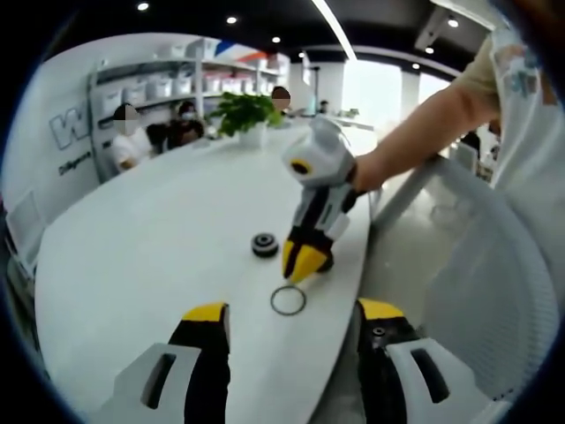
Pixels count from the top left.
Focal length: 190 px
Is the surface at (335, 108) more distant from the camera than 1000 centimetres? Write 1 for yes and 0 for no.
0
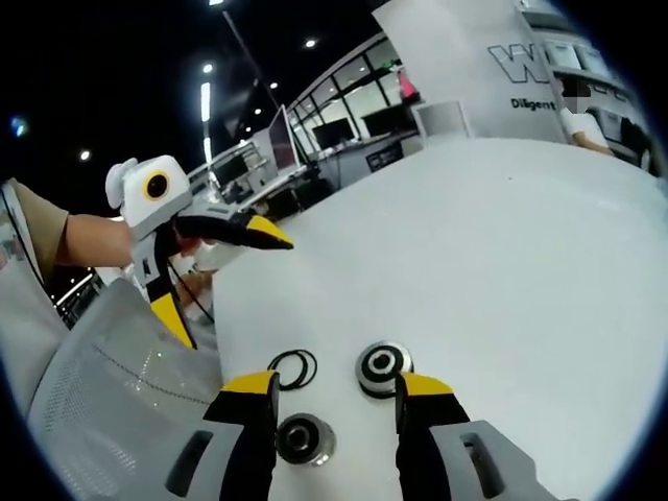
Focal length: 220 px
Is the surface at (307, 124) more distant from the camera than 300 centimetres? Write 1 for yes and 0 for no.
1
